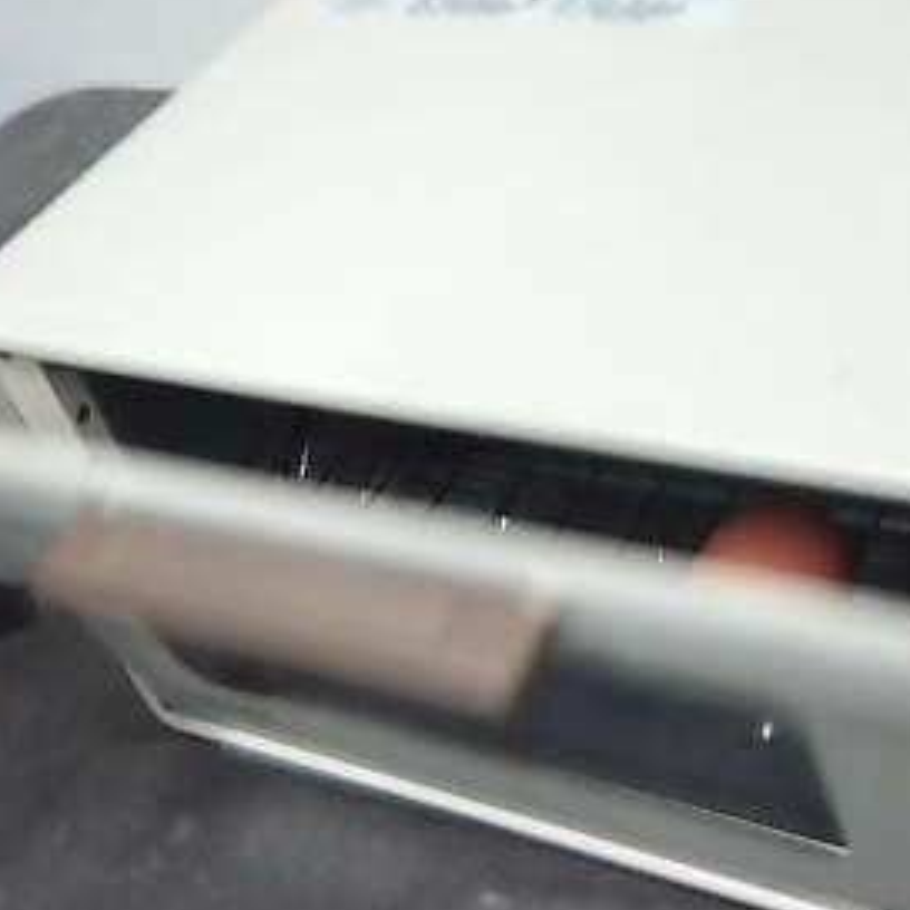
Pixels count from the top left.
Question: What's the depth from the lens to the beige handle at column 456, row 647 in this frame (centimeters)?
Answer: Approx. 32.0 cm

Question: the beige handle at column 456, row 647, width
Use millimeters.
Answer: Approx. 25 mm

